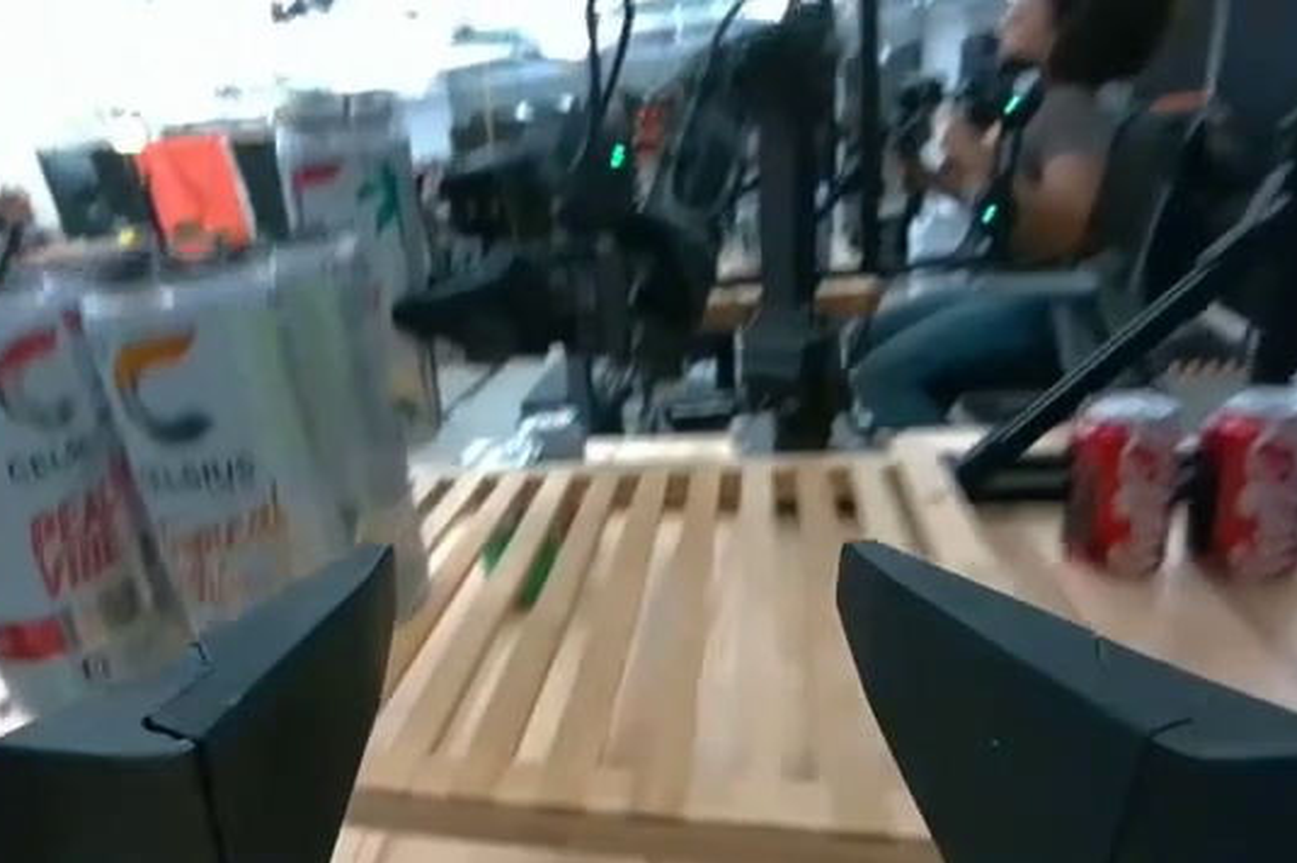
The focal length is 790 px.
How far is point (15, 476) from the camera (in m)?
0.25
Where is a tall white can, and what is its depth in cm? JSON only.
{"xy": [345, 149], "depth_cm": 38.7}
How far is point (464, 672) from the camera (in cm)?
28.5
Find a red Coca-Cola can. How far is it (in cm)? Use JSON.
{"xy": [1126, 435], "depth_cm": 52.9}
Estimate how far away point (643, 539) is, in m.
0.36
